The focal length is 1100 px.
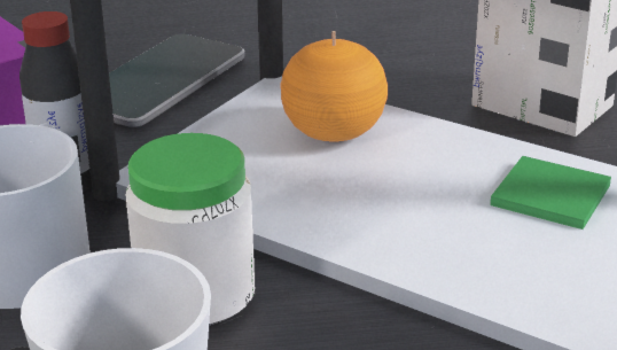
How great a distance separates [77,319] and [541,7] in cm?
44.2

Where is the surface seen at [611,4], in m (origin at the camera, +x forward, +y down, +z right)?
(0.803, -0.124, 0.219)

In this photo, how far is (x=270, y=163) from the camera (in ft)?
2.537

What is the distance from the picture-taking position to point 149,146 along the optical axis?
24.55 inches

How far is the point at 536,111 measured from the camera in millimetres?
838

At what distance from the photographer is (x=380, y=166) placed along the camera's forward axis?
0.768m

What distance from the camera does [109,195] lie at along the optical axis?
0.752 m

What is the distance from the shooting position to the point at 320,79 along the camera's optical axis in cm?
75.6

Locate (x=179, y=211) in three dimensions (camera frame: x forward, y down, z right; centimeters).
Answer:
(59.2, 2.0, -7.0)

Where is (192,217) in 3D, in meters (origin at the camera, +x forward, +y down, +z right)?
(0.591, 0.023, -0.063)

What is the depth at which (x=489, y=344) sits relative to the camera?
2.034 feet

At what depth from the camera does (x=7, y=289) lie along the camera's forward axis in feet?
2.106

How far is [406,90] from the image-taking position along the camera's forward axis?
2.951 feet
